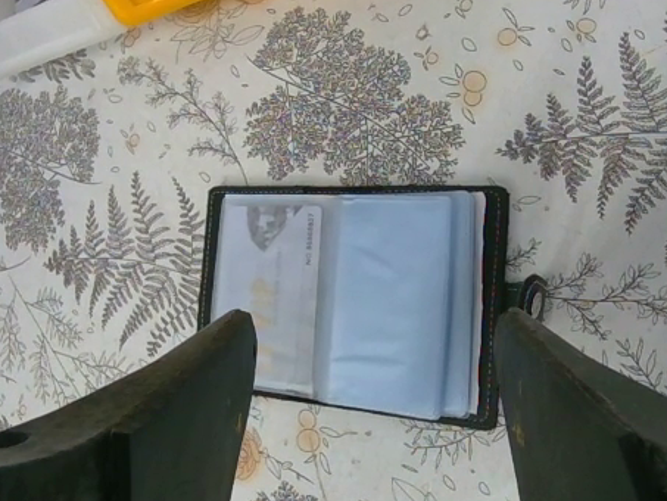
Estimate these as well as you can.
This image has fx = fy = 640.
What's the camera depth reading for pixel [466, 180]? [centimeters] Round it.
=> 28
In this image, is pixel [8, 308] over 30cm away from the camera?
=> yes
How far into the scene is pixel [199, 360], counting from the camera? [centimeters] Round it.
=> 11
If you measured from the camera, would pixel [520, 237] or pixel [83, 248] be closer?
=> pixel [520, 237]
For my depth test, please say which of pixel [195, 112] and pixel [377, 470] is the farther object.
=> pixel [195, 112]
